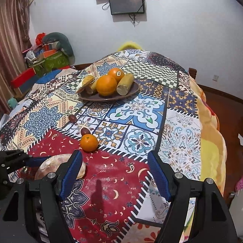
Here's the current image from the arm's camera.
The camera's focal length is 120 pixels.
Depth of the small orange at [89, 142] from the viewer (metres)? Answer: Looks like 0.197 m.
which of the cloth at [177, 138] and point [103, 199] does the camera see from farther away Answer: The farther one is the cloth at [177, 138].
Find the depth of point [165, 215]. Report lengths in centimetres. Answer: 12.5 cm or so.
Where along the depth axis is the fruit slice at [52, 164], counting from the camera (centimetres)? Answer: Its depth is about 16.1 cm.
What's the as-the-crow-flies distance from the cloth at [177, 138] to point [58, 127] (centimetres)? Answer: The distance is about 28.5 cm.
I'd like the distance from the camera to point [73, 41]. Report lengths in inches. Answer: Maybe 52.4 in.
